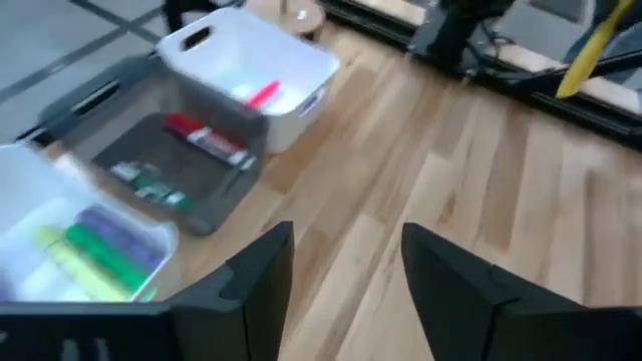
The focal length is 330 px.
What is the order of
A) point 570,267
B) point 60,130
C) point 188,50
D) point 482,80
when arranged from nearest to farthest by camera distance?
point 60,130, point 570,267, point 188,50, point 482,80

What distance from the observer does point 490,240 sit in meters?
0.395

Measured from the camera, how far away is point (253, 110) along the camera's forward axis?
35.4cm

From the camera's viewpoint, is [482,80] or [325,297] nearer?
[325,297]

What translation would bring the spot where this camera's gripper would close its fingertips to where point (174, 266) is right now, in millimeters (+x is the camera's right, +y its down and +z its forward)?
(-139, 53, 170)

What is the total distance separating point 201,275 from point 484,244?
32.5 cm

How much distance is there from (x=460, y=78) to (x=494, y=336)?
1.934 ft

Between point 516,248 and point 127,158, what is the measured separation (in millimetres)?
482

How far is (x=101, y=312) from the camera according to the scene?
34 mm

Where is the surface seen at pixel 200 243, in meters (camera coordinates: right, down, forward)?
(-0.132, 0.064, 0.347)

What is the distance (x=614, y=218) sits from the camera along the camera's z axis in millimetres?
441

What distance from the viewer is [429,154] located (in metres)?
0.462

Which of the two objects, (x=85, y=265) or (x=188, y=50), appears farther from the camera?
(x=188, y=50)

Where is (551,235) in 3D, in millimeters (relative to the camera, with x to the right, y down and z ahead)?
(291, 66, 411)

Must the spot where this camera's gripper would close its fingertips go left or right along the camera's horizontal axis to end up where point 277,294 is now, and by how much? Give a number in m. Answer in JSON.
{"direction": "left", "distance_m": 0.022}

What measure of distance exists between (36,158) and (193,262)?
0.173 meters

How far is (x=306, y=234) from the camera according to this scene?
369mm

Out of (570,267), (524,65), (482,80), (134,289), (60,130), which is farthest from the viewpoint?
(524,65)

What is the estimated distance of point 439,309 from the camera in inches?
3.13

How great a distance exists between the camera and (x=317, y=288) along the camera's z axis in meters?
0.336

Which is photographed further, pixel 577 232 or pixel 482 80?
pixel 482 80

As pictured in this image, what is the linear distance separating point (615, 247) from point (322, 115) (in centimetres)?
42.3

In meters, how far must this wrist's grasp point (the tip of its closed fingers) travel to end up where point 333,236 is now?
0.265

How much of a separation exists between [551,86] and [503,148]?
0.149 meters

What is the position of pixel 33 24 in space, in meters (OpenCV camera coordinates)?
(-1.642, -0.899, 1.825)

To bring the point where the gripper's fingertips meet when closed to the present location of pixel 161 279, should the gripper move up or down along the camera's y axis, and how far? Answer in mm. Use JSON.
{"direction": "down", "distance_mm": 59}

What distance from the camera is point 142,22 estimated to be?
1.994 meters
